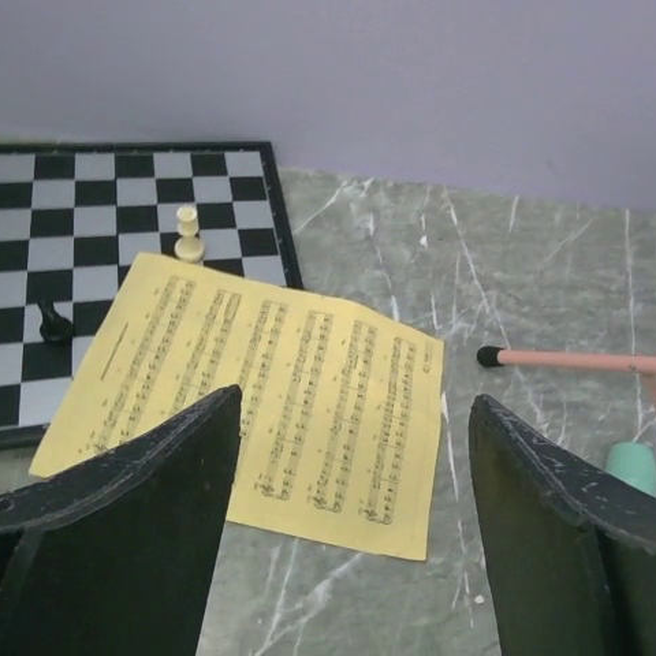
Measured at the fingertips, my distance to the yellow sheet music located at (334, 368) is 36.1 centimetres.
